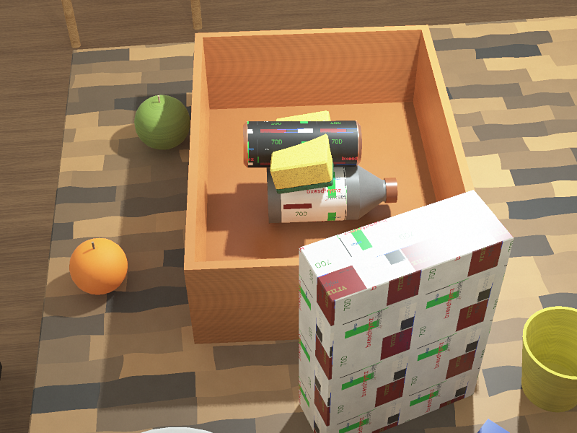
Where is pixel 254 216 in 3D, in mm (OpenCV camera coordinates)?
(-41, 0, 1048)

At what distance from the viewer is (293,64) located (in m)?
1.14

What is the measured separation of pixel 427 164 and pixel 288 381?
36.9 centimetres

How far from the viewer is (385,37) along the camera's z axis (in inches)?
44.09

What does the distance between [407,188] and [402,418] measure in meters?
0.33

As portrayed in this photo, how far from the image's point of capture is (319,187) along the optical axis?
96.4 cm

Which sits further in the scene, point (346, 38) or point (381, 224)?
point (346, 38)

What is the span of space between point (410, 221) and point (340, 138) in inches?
10.90

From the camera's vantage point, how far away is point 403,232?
0.71 m

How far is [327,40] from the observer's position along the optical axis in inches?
44.05

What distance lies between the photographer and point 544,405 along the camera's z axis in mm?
853

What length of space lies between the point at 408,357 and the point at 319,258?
0.14m

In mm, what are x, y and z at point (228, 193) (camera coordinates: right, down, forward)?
(-74, -28, 1075)

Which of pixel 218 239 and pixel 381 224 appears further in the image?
pixel 218 239

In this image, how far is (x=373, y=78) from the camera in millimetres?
1166

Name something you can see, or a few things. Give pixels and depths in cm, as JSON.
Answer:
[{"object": "sponge", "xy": [304, 161], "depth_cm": 95.0}, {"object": "can", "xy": [298, 133], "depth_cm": 97.7}]

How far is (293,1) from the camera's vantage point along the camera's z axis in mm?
2837

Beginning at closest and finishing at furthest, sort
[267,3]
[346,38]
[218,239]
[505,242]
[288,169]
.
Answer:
[505,242] → [288,169] → [218,239] → [346,38] → [267,3]
